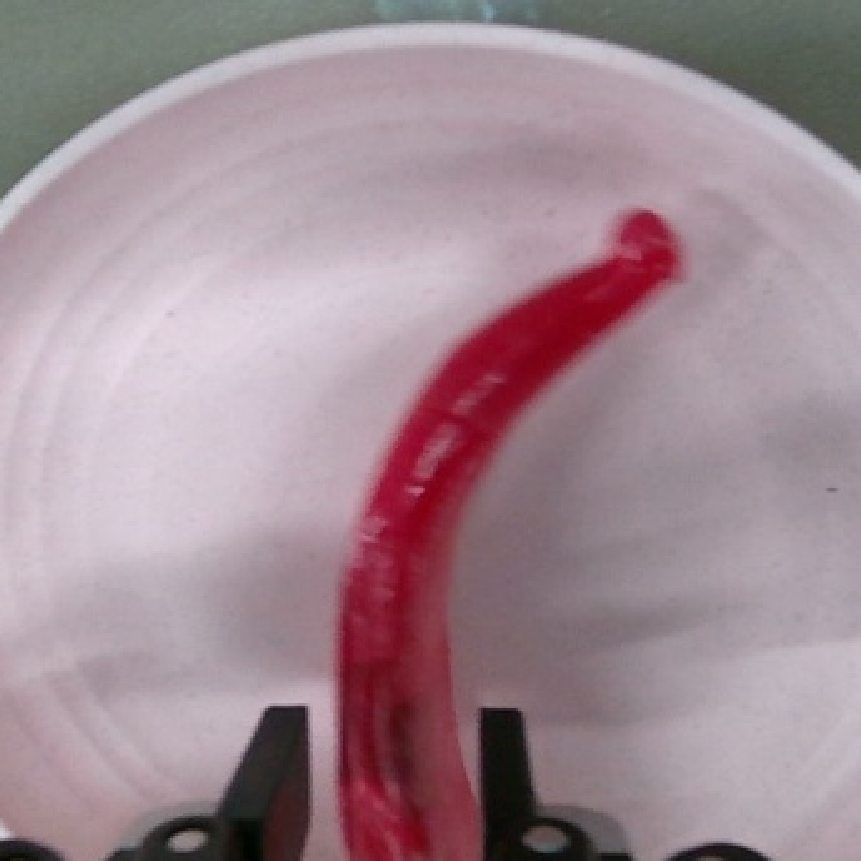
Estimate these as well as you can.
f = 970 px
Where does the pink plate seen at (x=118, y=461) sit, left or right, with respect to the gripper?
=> left
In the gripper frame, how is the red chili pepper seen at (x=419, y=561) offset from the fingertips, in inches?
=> 0.2 inches to the right, then 1.3 inches up, then 0.3 inches forward
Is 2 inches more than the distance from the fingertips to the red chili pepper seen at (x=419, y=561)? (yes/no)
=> yes
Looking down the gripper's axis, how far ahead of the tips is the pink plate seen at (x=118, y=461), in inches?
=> 0.5 inches
